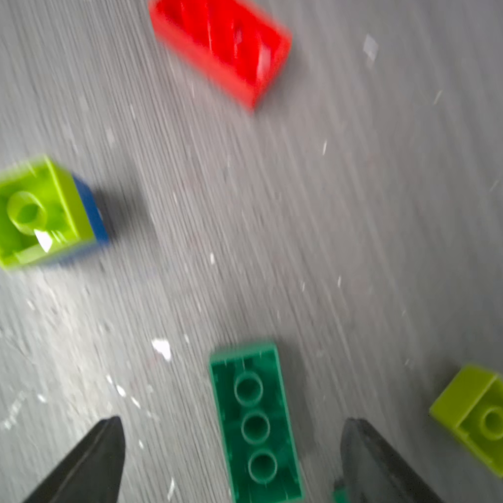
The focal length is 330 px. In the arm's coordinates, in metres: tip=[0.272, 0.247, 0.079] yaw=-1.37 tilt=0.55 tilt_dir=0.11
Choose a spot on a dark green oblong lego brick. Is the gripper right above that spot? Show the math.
Dark green oblong lego brick: at (264, 476)
Spot straight below the gripper: (236, 375)
Error right in the image ~ 0.013 m
Error up in the image ~ -0.040 m
Image right, in the arm's axes = (cos(yaw), sin(yaw)) = (cos(-1.37), sin(-1.37)) = (0.199, -0.980)
Image up, in the arm's axes = (-sin(yaw), cos(yaw)) = (0.980, 0.199)
Move = error right * image right + error up * image up = 0.013 * (0.199, -0.980) + (-0.040) * (0.980, 0.199) = (-0.037, -0.021) m
Target = tip + move = (0.272, 0.247) + (-0.037, -0.021) = (0.235, 0.226) m
Distance to move = sqrt((-0.037)**2 + (-0.021)**2) = 0.043 m
Lined up (within 0.02 m)? 0.043 >= 0.02, so no
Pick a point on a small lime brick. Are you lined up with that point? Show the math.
Small lime brick: at (478, 408)
Spot straight below the gripper: (236, 375)
Error right in the image ~ 0.115 m
Error up in the image ~ -0.015 m
Image right, in the arm's axes = (cos(yaw), sin(yaw)) = (cos(-1.37), sin(-1.37)) = (0.199, -0.980)
Image up, in the arm's axes = (-sin(yaw), cos(yaw)) = (0.980, 0.199)
Move = error right * image right + error up * image up = 0.115 * (0.199, -0.980) + (-0.015) * (0.980, 0.199) = (0.008, -0.116) m
Target = tip + move = (0.272, 0.247) + (0.008, -0.116) = (0.280, 0.131) m
Distance to move = sqrt(0.008**2 + (-0.116)**2) = 0.116 m
Lined up (within 0.02 m)? 0.116 >= 0.02, so no
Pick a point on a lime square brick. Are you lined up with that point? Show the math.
Lime square brick: at (41, 219)
Spot straight below the gripper: (236, 375)
Error right in the image ~ -0.078 m
Error up in the image ~ 0.062 m
Image right, in the arm's axes = (cos(yaw), sin(yaw)) = (cos(-1.37), sin(-1.37)) = (0.199, -0.980)
Image up, in the arm's axes = (-sin(yaw), cos(yaw)) = (0.980, 0.199)
Move = error right * image right + error up * image up = -0.078 * (0.199, -0.980) + 0.062 * (0.980, 0.199) = (0.045, 0.089) m
Target = tip + move = (0.272, 0.247) + (0.045, 0.089) = (0.317, 0.336) m
Distance to move = sqrt(0.045**2 + 0.089**2) = 0.100 m
Lined up (within 0.02 m)? 0.100 >= 0.02, so no
